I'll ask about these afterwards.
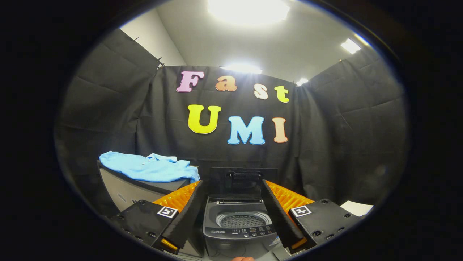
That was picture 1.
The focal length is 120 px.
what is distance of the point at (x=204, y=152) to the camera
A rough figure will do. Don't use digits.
One thousand eleven millimetres.
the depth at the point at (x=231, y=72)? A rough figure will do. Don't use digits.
One thousand one hundred ninety-five millimetres.
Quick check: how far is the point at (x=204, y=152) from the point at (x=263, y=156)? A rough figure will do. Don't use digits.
Five hundred forty-three millimetres.
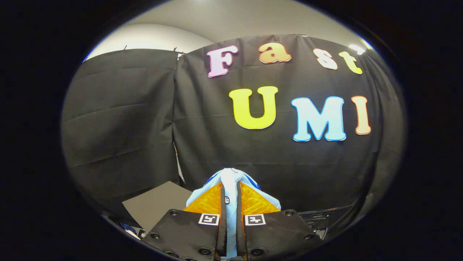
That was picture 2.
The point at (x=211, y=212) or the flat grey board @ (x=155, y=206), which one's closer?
The point at (x=211, y=212).
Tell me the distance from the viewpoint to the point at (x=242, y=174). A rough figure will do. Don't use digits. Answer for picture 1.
Five hundred thirty-six millimetres.
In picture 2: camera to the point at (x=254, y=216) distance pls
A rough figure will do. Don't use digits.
Sixty-three millimetres.
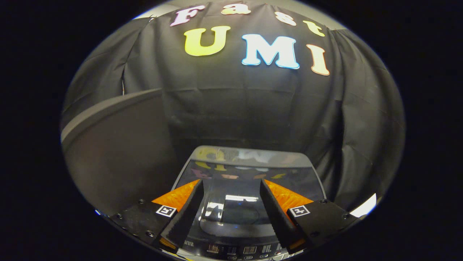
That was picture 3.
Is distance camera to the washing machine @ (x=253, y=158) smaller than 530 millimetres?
Yes.
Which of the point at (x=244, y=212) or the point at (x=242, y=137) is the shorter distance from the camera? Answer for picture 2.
The point at (x=244, y=212).
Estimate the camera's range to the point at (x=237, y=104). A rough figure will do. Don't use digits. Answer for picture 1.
One thousand one hundred thirty-two millimetres.
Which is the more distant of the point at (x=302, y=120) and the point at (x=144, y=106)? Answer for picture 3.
The point at (x=302, y=120).
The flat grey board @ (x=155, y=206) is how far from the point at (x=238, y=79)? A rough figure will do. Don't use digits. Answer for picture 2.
Nine hundred thirty-three millimetres.
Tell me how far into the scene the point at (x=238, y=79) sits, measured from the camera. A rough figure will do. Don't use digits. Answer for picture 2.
Seven hundred forty-two millimetres.
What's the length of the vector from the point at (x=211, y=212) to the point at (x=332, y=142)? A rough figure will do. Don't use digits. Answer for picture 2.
Seven hundred seventy millimetres.
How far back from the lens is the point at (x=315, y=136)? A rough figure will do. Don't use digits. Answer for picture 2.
Five hundred ninety-one millimetres.
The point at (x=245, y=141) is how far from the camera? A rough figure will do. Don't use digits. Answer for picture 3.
Seven hundred ninety-one millimetres.
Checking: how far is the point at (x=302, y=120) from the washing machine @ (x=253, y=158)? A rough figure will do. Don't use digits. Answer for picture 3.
Five hundred sixty-eight millimetres.
